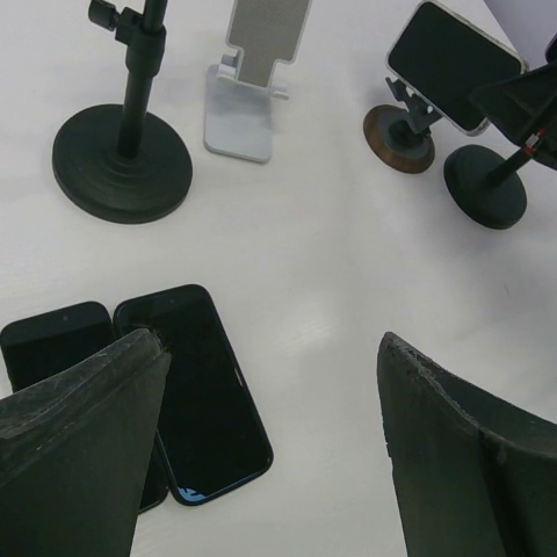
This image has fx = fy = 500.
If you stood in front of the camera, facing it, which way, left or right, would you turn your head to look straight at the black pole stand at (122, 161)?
Right
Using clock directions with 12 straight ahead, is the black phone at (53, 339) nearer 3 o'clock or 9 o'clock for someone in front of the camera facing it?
3 o'clock
